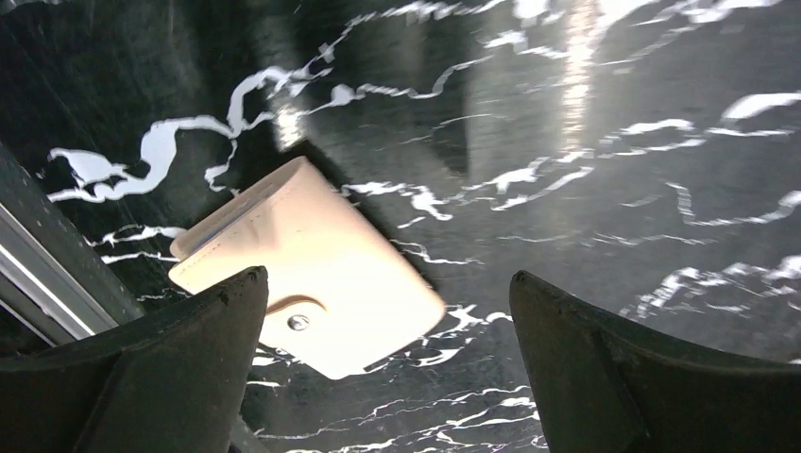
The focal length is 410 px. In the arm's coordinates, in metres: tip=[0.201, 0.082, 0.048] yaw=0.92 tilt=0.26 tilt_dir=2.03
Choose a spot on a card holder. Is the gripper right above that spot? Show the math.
Card holder: at (354, 304)
Going straight down, the gripper lands at: (378, 226)
Gap right in the image ~ -0.013 m
Gap up in the image ~ -0.035 m
Image right, in the arm's axes = (cos(yaw), sin(yaw)) = (cos(0.92), sin(0.92)) = (0.606, 0.796)
Image up, in the arm's axes = (-sin(yaw), cos(yaw)) = (-0.796, 0.606)
Move = gap right * image right + gap up * image up = -0.013 * (0.606, 0.796) + (-0.035) * (-0.796, 0.606) = (0.020, -0.032) m
Target = tip + move = (0.201, 0.082) + (0.020, -0.032) = (0.221, 0.050) m
Length of the move = sqrt(0.020**2 + (-0.032)**2) = 0.038 m
Lined up (within 0.02 m)? 0.038 >= 0.02, so no
